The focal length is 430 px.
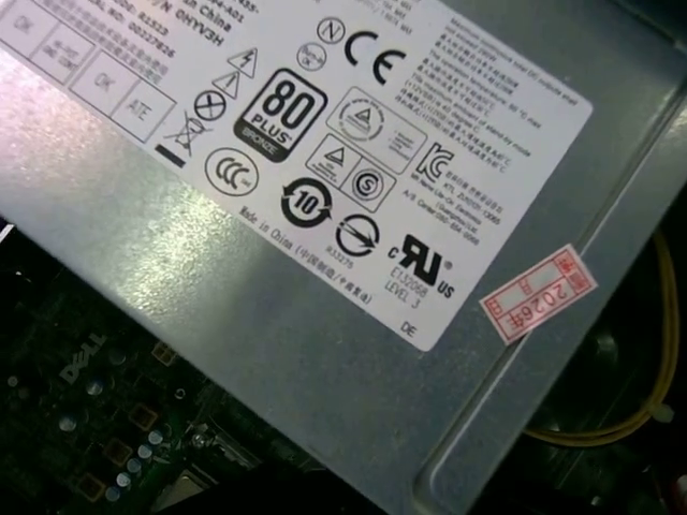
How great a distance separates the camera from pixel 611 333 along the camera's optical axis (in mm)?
210

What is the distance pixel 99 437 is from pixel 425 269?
19.7 cm

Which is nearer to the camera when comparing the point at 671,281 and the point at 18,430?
the point at 671,281

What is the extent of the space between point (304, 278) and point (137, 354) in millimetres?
169

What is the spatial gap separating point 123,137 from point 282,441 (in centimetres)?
16.6

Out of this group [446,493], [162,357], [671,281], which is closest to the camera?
[446,493]

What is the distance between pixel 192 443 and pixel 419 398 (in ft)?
0.549

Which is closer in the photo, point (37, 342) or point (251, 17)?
point (251, 17)

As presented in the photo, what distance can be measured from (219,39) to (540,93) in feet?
0.152

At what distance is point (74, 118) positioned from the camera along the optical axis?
59 millimetres

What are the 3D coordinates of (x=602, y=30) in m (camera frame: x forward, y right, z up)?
(0.061, 0.037, 0.034)

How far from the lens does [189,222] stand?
0.190 ft

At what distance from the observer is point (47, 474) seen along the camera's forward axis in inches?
7.45

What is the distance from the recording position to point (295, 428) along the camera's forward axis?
2.19 inches

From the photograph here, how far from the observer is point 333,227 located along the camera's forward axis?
5.8cm

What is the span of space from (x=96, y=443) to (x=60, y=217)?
175 mm

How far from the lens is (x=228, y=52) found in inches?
2.37

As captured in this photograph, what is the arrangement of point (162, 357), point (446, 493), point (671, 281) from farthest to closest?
point (162, 357) > point (671, 281) > point (446, 493)

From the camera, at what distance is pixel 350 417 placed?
5.6cm

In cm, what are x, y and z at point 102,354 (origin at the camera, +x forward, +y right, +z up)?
(19.5, -11.2, -4.3)

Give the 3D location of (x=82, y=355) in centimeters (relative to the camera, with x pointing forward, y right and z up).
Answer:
(19.4, -12.1, -4.3)

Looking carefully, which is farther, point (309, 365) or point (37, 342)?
point (37, 342)

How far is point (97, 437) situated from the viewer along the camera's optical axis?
0.626 feet
